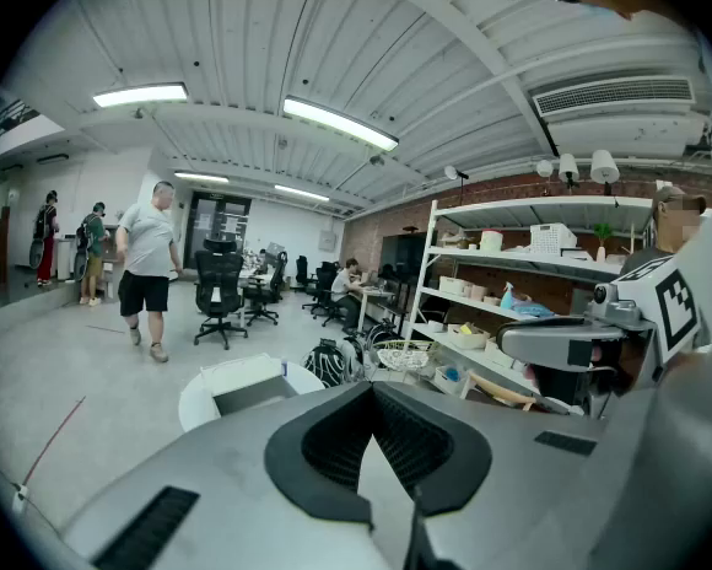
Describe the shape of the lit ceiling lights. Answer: The lit ceiling lights are long, narrow rectangles.
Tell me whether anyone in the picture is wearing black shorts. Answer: Yes, someone is.
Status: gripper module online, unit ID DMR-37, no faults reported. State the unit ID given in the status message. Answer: The unit ID is DMR-37.
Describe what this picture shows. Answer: A wide-angle view over a grey gripper shows a workspace with several people, black office chairs, desks and a white shelving unit full of items.
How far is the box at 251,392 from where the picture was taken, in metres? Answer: Estimated at 0.48 metres.
